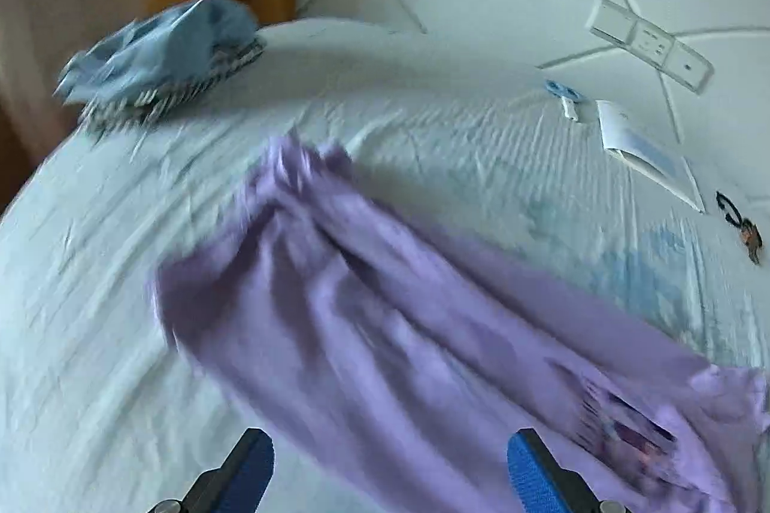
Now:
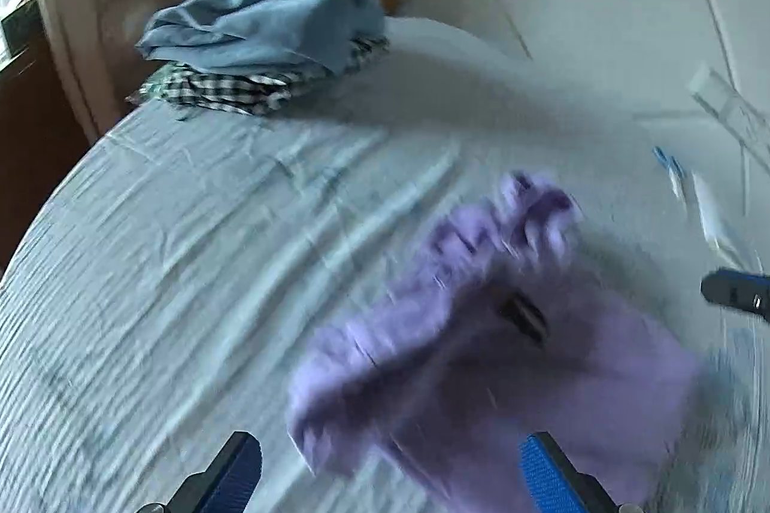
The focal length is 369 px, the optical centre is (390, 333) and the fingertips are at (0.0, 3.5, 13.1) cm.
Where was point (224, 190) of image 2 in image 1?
[113, 187]
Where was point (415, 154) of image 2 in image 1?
[262, 128]
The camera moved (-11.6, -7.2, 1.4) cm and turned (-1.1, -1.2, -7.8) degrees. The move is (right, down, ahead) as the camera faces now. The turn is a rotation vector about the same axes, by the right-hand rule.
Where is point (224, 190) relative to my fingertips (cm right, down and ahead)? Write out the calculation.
In image 1: (113, 187)
Lens distortion: too large to triangulate
Estimated depth ≈ 26.1 cm
Right of the camera ≈ -13.4 cm
Down from the camera ≈ -11.6 cm
Offset = (right, down, depth) − fingertips = (-13.4, -11.6, 26.1) − (0.0, 3.5, 13.1) = (-13.4, -15.1, 13.0) cm
Between the fingers? no
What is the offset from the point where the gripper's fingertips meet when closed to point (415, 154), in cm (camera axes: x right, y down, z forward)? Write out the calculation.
In image 1: (262, 128)
Lens distortion: too large to triangulate
Estimated depth ≈ 30.3 cm
Right of the camera ≈ 2.3 cm
Down from the camera ≈ -16.0 cm
Offset = (right, down, depth) − fingertips = (2.3, -16.0, 30.3) − (0.0, 3.5, 13.1) = (2.3, -19.5, 17.2) cm
Between the fingers? no
